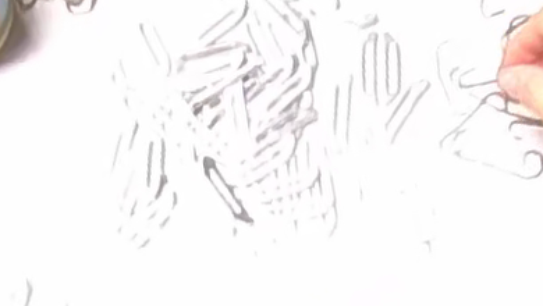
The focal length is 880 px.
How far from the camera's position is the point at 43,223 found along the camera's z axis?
0.425 metres

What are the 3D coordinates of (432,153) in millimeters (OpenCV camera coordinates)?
(79, 0, 442)

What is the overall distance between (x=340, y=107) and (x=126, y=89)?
10.9cm

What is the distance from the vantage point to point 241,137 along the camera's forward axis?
1.442 feet

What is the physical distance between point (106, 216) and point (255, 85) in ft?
0.327

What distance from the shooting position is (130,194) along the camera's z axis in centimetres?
42.8

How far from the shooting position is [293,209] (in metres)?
0.430

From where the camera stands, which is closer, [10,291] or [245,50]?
[10,291]

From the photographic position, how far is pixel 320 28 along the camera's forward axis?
464 mm

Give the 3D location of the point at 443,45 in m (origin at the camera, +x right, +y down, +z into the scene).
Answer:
(0.088, -0.055, 0.462)

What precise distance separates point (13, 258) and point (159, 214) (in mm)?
73

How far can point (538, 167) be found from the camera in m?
0.440

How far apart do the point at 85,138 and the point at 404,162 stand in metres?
0.159

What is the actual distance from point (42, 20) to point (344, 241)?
19.6 cm

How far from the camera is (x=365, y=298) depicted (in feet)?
1.386

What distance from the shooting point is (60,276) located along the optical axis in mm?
415

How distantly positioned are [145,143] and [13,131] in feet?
0.227

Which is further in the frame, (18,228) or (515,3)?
(515,3)

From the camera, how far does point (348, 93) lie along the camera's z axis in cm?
45.2

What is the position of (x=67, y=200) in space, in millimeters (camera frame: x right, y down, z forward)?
(-100, 24, 429)
